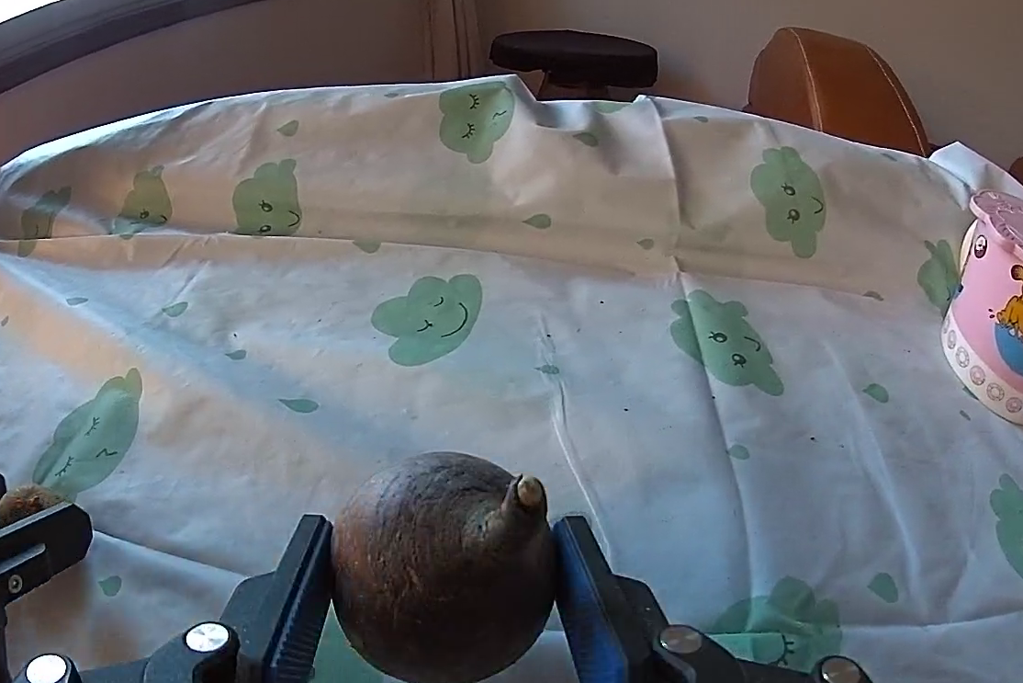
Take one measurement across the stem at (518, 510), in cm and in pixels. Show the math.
True span: about 1.5 cm
Opposite edges: (481, 547), (543, 487)
Apparent span = sqrt((543 - 481)^2 + (547 - 487)^2) = 86 px
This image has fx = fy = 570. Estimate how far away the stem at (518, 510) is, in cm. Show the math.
Distance from the camera = focal length * true span / apparent span = 570 * 1.5 / 86 = 9.9 cm
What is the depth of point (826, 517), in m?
0.145
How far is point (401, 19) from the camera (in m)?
1.788
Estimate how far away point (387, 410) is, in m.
0.194
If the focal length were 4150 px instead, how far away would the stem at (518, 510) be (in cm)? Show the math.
Distance from the camera = focal length * true span / apparent span = 4150 * 1.5 / 86 = 72.4 cm
